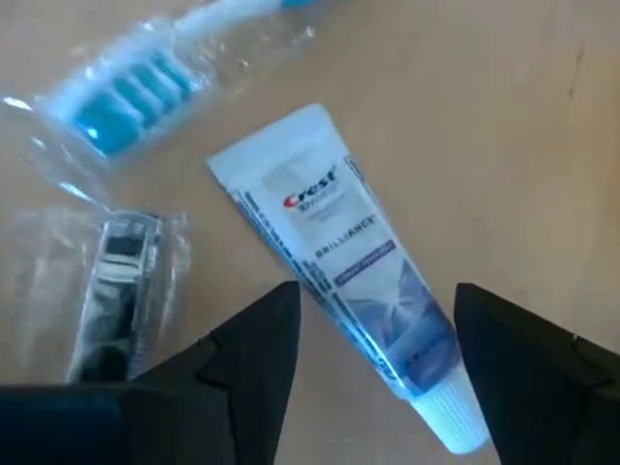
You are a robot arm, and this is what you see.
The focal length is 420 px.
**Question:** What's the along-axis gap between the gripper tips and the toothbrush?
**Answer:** approx. 0.005 m

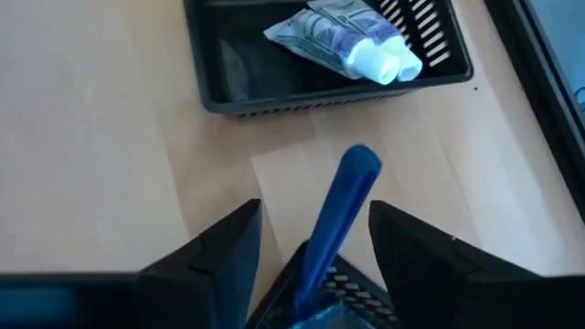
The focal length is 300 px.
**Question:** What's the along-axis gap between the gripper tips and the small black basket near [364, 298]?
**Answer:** approx. 0.030 m

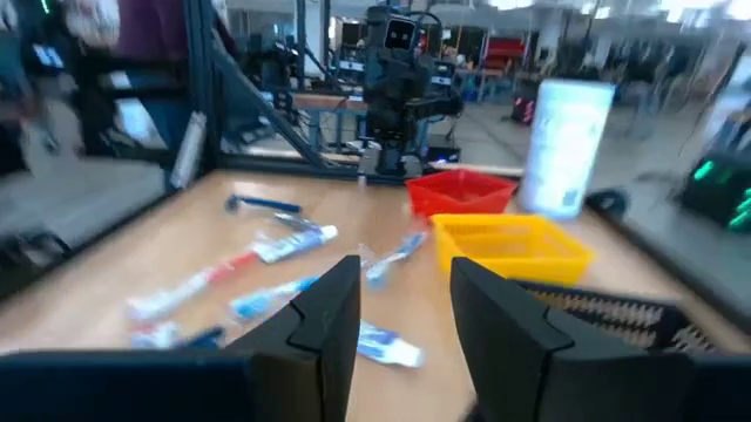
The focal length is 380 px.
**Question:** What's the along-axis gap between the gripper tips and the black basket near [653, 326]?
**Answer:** approx. 0.185 m

